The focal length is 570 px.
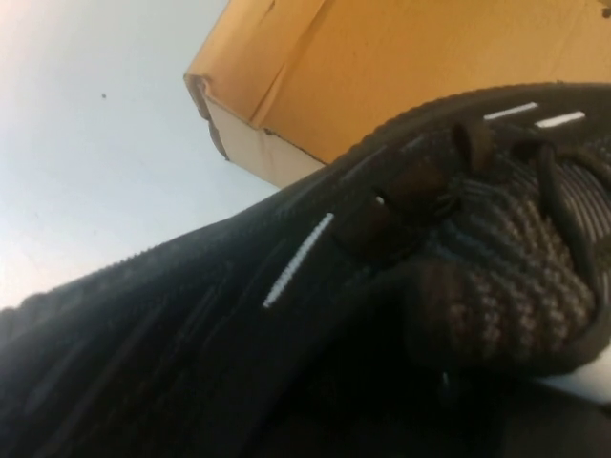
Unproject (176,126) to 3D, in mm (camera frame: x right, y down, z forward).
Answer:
(-76, -69, 362)

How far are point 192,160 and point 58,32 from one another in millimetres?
119

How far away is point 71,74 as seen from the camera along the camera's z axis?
1.197 feet

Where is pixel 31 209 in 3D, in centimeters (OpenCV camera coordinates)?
(-16.2, -1.6, 35.4)

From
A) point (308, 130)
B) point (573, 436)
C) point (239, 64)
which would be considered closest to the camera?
point (573, 436)

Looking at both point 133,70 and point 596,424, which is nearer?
point 596,424

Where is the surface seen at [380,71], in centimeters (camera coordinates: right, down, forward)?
(5.3, -10.5, 36.6)

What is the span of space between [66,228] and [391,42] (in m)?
0.234

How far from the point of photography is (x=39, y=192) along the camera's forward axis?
355mm

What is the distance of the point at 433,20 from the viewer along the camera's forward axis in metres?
0.371

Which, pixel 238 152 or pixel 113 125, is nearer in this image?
pixel 238 152

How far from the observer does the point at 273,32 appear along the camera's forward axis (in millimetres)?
284

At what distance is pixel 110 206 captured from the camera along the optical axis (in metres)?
0.355

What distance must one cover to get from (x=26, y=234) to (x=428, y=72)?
269mm

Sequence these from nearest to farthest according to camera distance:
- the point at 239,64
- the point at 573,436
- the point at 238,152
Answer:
the point at 573,436
the point at 239,64
the point at 238,152

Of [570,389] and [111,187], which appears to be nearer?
[570,389]

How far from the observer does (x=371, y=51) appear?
367mm

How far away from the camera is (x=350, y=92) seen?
363 millimetres

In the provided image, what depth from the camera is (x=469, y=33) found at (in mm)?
371

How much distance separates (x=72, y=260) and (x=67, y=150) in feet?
0.227

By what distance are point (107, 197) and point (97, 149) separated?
0.031 metres

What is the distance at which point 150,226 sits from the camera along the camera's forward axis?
13.94 inches

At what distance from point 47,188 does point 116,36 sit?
0.347 feet
